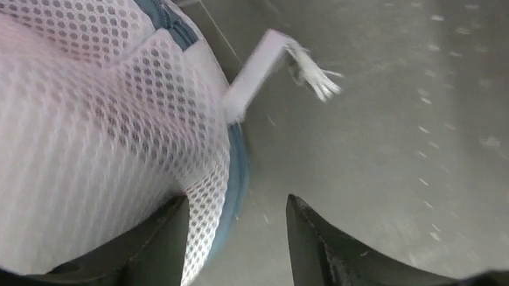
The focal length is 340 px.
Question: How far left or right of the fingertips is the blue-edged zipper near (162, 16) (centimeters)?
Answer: left: 2.9 cm

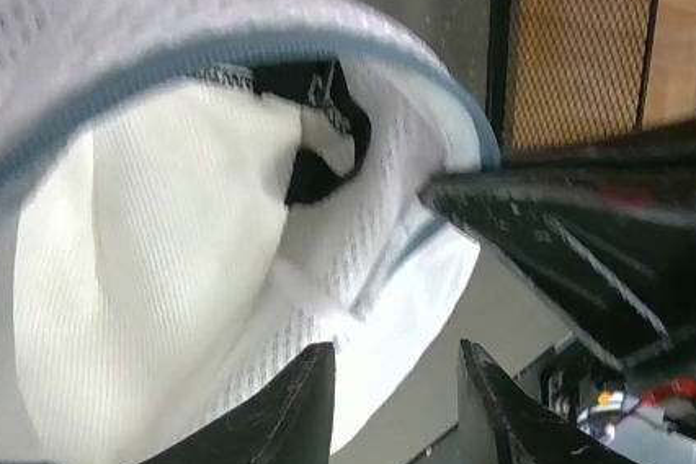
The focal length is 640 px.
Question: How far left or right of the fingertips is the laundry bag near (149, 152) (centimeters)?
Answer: left: 7.4 cm

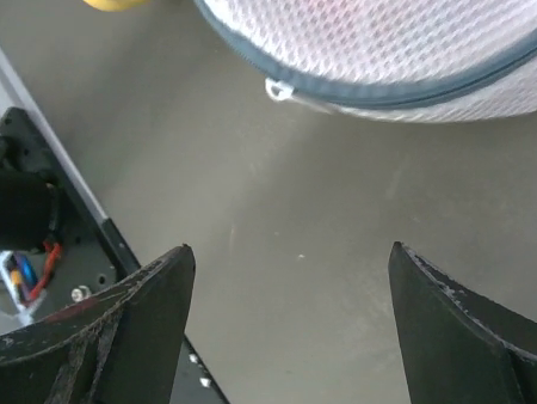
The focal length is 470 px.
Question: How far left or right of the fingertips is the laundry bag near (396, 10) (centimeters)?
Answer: right: 3.5 cm

